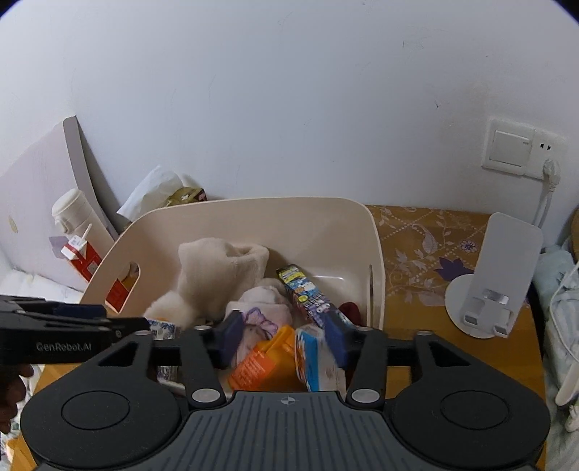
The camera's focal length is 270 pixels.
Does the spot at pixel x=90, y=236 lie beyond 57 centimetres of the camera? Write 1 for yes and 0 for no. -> 0
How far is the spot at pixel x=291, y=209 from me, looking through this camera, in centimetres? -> The spot at pixel x=291, y=209 sits about 28.1 centimetres away.
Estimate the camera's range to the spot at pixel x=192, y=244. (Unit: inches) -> About 10.6 inches from the camera.
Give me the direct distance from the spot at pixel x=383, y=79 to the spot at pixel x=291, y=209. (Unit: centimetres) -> I get 21.7 centimetres.
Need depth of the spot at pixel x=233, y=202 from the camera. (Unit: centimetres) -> Roughly 29.1 centimetres.
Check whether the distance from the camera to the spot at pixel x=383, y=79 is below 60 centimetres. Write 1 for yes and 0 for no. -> 1
